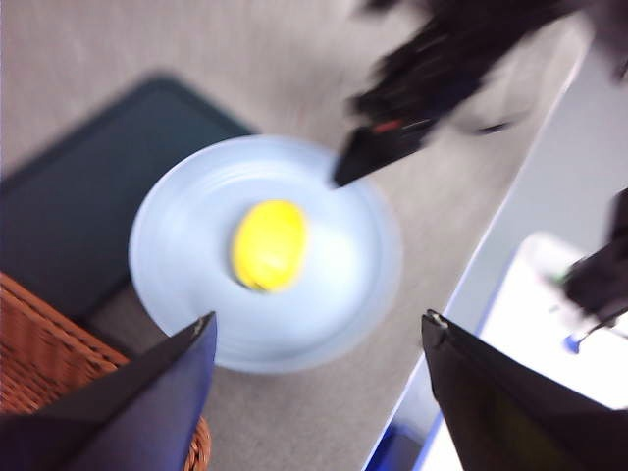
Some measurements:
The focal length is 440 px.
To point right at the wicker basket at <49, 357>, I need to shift 20cm to the left and 13cm down.
